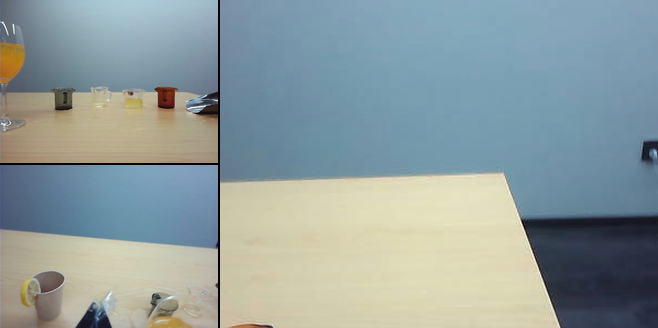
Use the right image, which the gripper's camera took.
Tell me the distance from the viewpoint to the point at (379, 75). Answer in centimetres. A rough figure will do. 186 centimetres
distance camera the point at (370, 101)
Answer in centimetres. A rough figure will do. 189 centimetres
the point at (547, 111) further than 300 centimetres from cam no
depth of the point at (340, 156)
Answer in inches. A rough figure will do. 78 inches
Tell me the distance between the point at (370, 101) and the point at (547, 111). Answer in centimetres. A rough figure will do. 69 centimetres
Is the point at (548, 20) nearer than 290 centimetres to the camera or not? yes
